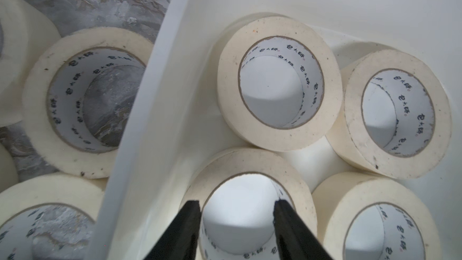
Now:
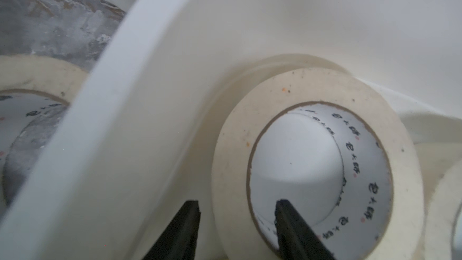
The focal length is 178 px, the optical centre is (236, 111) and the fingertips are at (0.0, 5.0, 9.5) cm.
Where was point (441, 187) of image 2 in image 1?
[353, 76]
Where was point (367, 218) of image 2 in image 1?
[313, 103]
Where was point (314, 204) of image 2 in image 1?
[286, 111]
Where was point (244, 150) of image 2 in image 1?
[235, 67]
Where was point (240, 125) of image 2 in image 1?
[230, 54]
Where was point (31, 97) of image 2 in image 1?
[105, 52]
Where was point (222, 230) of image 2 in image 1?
[228, 114]
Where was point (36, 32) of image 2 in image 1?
[85, 20]
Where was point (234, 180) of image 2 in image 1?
[231, 84]
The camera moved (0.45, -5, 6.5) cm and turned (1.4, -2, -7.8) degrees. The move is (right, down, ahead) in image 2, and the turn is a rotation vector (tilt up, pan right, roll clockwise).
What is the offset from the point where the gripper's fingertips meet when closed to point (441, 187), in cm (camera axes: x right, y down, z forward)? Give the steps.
Match in image 1: (353, 76)
Lens distortion: small, but non-square pixels can throw off triangulation
Depth by eye ≈ 9.9 cm
Right of the camera ≈ 11.5 cm
Down from the camera ≈ 4.0 cm
Offset = (right, down, depth) − fingertips = (11.5, 4.0, 9.9) − (0.0, 5.0, 9.5) = (11.5, -1.0, 0.4) cm
Is that point where the fingertips would close? no
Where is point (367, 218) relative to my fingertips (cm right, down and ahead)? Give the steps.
Match in image 1: (313, 103)
Lens distortion: small
With the camera's turn undone = (313, 103) rotated by (-1.4, 2, 7.8) degrees = (321, 118)
Shift in y = 118 − 218 = -100 px
Pixels from centre = 118 − 111 = 7 px
Depth = (focal length × move down − pixels from centre × move ahead) / shift = (178 × (-5) − 7 × 6.5) / (-100) = (-890 − 45.5) / (-100) = -935.5 / (-100) = 9.4 cm
Right of the camera ≈ 6.9 cm
Down from the camera ≈ 5.3 cm
Offset = (right, down, depth) − fingertips = (6.9, 5.3, 9.4) − (0.0, 5.0, 9.5) = (6.9, 0.3, -0.1) cm
Is that point where the fingertips would close? no
